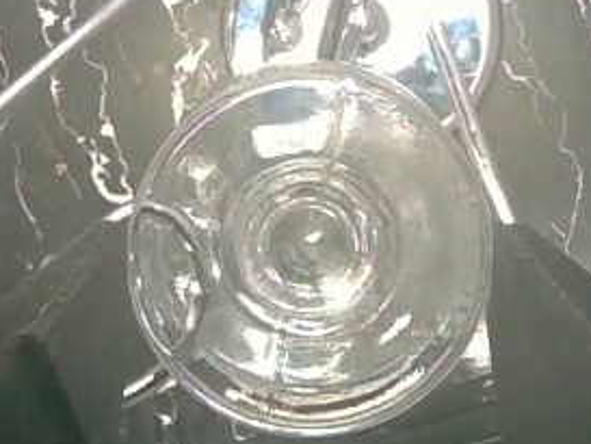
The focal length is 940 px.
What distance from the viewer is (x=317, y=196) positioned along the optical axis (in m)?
0.143

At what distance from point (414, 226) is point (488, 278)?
0.53 inches

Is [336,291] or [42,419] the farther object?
[336,291]

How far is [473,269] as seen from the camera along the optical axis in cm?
14.3

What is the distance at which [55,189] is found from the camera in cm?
50.8

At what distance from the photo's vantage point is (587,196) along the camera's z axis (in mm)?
487

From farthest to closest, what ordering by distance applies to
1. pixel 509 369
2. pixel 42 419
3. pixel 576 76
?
pixel 576 76 > pixel 509 369 > pixel 42 419

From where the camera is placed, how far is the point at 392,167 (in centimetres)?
14.3

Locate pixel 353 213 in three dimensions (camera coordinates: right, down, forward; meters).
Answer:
(0.009, -0.002, 0.143)

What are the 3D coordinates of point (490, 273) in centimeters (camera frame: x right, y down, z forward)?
(2.9, 0.7, 14.0)

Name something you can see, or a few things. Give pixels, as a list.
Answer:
- clear wine glass [308,243]

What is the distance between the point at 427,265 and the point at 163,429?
0.393m

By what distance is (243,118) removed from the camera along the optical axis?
0.143m

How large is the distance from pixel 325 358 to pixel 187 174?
35 mm

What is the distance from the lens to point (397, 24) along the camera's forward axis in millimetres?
476

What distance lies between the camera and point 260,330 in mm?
145

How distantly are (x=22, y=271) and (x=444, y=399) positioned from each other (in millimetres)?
234

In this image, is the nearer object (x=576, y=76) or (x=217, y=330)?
(x=217, y=330)
